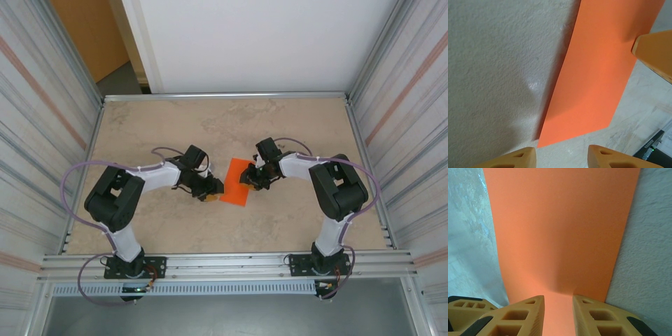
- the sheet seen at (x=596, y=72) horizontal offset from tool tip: 27 millimetres right
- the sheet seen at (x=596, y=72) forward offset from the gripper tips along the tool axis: 44 millimetres
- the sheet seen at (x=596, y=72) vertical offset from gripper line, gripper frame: 36 millimetres up
